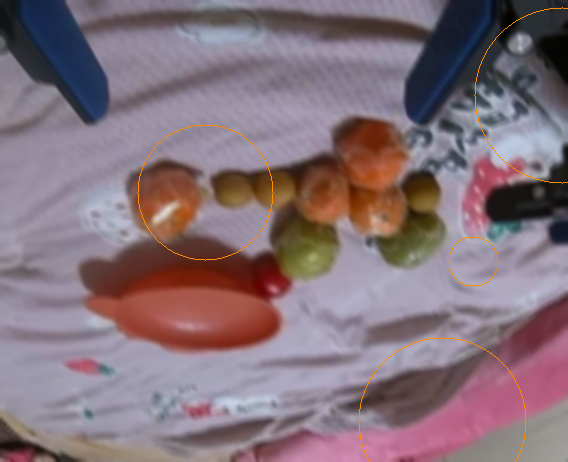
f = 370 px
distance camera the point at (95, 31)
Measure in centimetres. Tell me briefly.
Maybe 12.9 centimetres.
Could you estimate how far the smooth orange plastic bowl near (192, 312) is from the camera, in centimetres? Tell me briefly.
I'd say 31.8 centimetres.
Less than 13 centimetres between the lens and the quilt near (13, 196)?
Nope.
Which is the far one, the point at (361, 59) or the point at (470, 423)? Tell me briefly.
The point at (470, 423), I'd say.
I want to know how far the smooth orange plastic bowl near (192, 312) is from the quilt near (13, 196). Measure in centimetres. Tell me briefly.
Somewhere around 18.5 centimetres.
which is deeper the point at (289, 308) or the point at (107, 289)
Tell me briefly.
The point at (289, 308), by depth.
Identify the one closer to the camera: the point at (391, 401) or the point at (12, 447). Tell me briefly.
It's the point at (391, 401).
